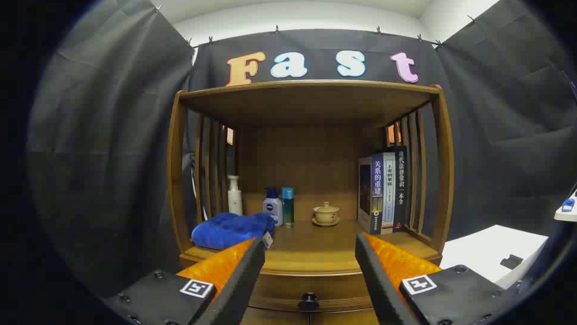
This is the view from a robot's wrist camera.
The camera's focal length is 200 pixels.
Prompt: The countertop at (317, 248) to the saucer at (326, 223), how far? (in m) Digits only.
Response: 0.165

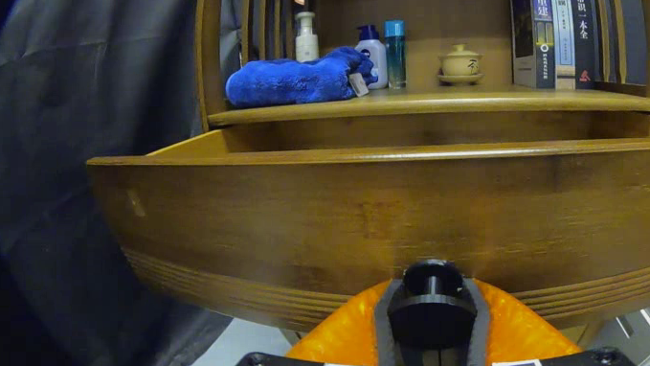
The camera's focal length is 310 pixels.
Prompt: The wooden drawer at (434, 212) to the small lidded pot at (459, 63), how far? (in m) Digits only.
Response: 0.459

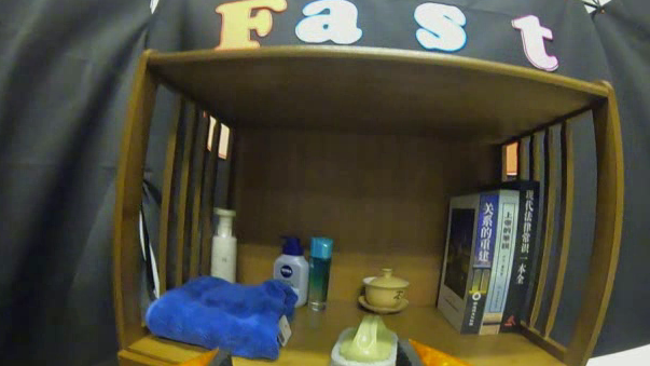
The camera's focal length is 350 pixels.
Prompt: The countertop at (478, 352) to the white bottle at (224, 244), how far? (in m) Digits only.
Response: 0.456

